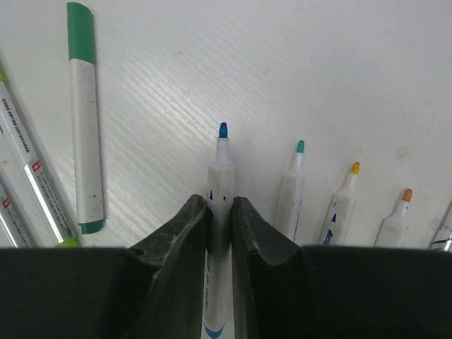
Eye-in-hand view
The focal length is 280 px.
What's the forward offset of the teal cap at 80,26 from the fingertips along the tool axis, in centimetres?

Approximately 6.8 centimetres.

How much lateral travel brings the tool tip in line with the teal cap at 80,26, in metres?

0.074 metres to the left.

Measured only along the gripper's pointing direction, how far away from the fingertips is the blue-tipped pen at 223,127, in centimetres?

Approximately 2.8 centimetres.

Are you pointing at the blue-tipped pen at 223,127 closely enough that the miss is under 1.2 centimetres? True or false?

False.

